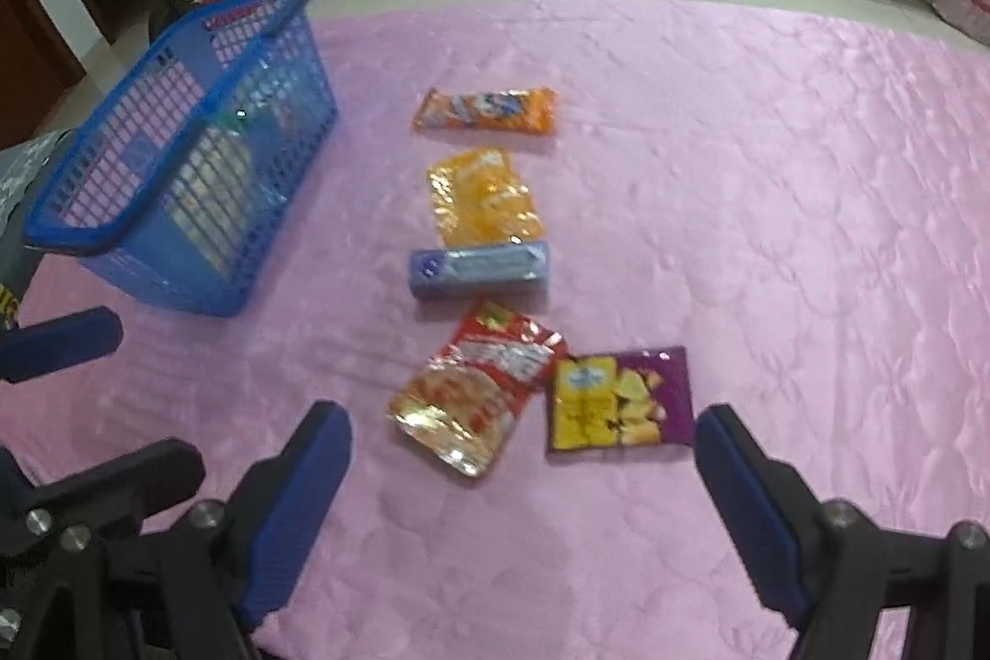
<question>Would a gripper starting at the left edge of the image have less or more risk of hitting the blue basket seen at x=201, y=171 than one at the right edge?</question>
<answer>more</answer>
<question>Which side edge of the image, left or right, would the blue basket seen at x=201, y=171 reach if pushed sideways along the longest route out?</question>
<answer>right</answer>
